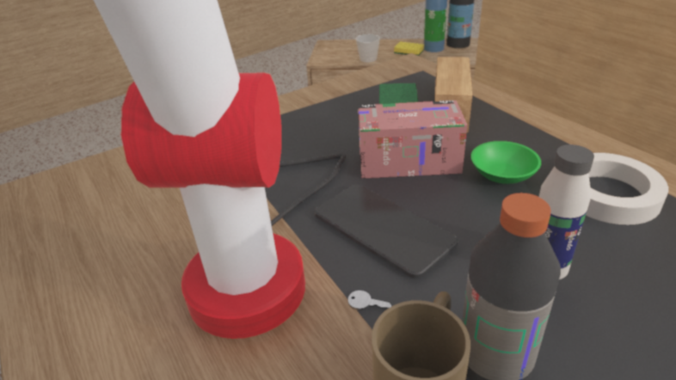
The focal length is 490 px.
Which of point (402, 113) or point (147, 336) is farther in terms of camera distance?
point (402, 113)

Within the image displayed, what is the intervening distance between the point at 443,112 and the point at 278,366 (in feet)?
1.21

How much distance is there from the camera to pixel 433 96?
2.698 feet

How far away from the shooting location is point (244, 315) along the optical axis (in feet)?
1.42

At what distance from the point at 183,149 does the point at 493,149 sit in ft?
1.44

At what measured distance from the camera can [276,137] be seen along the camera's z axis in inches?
16.00

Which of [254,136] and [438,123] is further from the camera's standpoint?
[438,123]

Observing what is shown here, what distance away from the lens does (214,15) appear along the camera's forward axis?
0.30m

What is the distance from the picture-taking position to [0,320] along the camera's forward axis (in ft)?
1.60

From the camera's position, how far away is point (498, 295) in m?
0.33

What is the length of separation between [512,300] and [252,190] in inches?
8.34

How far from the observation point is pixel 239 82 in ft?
1.16

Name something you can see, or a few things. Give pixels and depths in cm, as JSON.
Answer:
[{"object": "box", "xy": [411, 138], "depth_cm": 60.7}, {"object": "mug", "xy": [420, 351], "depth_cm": 39.8}, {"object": "key", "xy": [365, 301], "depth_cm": 47.3}, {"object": "block", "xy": [454, 83], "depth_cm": 71.4}]

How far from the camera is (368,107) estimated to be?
645 millimetres

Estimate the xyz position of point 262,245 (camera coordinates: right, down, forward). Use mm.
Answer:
(-66, 49, 434)

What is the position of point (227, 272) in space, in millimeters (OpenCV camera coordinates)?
(-96, 72, 431)

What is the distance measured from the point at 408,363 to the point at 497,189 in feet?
0.92

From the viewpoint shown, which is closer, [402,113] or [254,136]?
[254,136]
